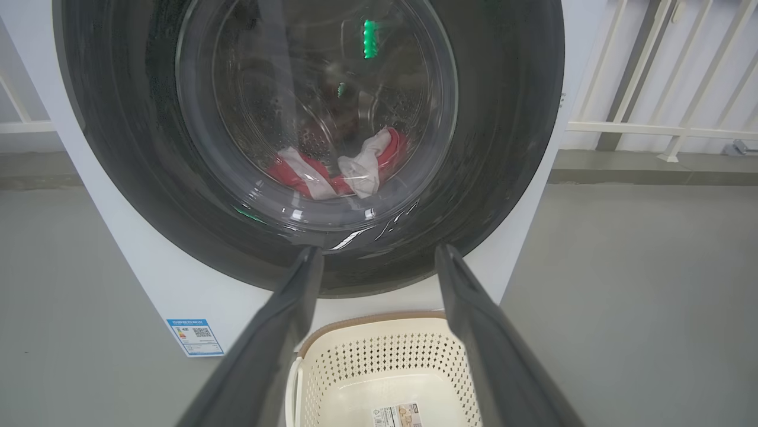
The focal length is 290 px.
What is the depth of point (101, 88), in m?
0.260
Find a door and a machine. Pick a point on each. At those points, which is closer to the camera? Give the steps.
Door: pixel (503, 149), depth ≈ 30.6 cm
Machine: pixel (177, 284), depth ≈ 44.0 cm
Comparison: 30.6 < 44.0
Answer: door
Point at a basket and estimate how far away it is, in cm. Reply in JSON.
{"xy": [379, 367], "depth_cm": 52.5}
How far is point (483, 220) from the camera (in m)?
0.349
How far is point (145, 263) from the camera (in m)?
0.413
